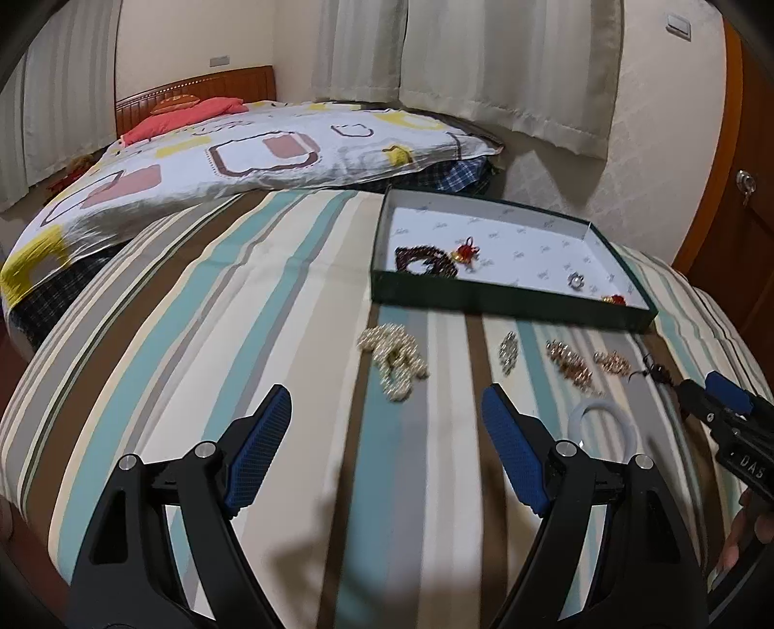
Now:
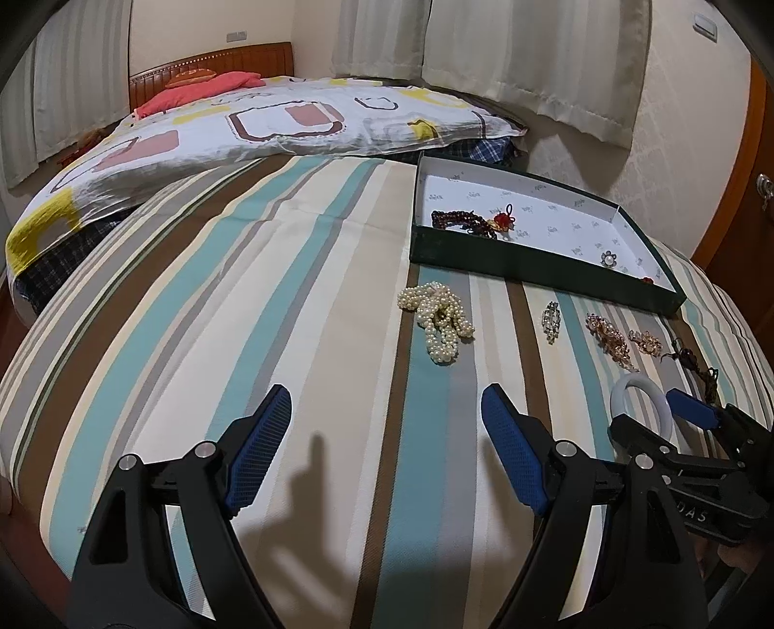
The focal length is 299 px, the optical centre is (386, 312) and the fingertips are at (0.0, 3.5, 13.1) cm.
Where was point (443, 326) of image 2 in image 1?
[397, 365]
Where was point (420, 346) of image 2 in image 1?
[375, 386]
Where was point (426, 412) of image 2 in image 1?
[379, 447]
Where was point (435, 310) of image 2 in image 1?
[389, 351]
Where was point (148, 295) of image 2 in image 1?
[136, 339]
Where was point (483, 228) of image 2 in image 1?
[444, 262]
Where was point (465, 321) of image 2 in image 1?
[418, 360]
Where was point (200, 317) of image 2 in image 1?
[181, 363]
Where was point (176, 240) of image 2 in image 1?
[160, 283]
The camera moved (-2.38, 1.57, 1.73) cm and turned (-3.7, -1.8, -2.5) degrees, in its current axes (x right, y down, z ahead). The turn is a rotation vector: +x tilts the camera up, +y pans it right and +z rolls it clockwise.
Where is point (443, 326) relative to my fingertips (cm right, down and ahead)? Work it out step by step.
Match in image 1: (397, 365)
Lens distortion: small
Without the rotation = (397, 365) rotated by (3.7, 1.8, 2.5) degrees = (404, 346)
Shift in x = 404 - 443 = -39 px
Pixels from centre = 404 - 386 = 18 px
Depth = (focal length * move right - pixels from centre * move ahead) / shift = (299 * (-2.38) - 18 * 1.73) / (-39) = (-711.62 - 31.14) / (-39) = -742.76 / (-39) = 19.0 cm
Right of the camera = (x - centre x) * depth / focal length = (443 - 386) * 19.0 / 299 = 3.6 cm
Down from the camera = (y - centre y) * depth / focal length = (326 - 312) * 19.0 / 299 = 0.9 cm
From the fingertips = (right, down, depth) - fingertips = (3.6, 0.9, 19.0) - (0.0, 3.5, 13.1) = (3.6, -2.6, 5.9) cm
Between the fingers? no
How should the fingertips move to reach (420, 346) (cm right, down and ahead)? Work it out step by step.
Match in image 1: (375, 386)
Lens distortion: small
Without the rotation = (375, 386) rotated by (3.7, 1.8, 2.5) degrees = (382, 365)
Shift in x = 382 - 420 = -38 px
Pixels from centre = 382 - 386 = -4 px
Depth = (focal length * move right - pixels from centre * move ahead) / shift = (299 * (-2.38) - (-4) * 1.73) / (-38) = (-711.62 - (-6.92)) / (-38) = -704.7 / (-38) = 18.5 cm
Right of the camera = (x - centre x) * depth / focal length = (420 - 386) * 18.5 / 299 = 2.1 cm
Down from the camera = (y - centre y) * depth / focal length = (346 - 312) * 18.5 / 299 = 2.1 cm
From the fingertips = (right, down, depth) - fingertips = (2.1, 2.1, 18.5) - (0.0, 3.5, 13.1) = (2.1, -1.4, 5.4) cm
Between the fingers? no
